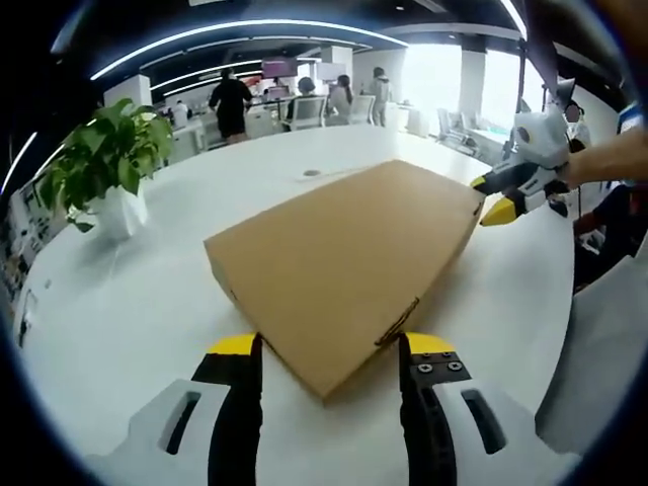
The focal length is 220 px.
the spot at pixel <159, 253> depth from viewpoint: 281 millimeters
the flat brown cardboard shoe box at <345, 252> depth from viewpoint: 143 millimeters
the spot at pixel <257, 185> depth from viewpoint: 456 millimeters
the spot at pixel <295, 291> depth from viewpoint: 118 millimeters
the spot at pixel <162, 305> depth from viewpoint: 206 millimeters
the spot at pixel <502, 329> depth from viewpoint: 176 millimeters
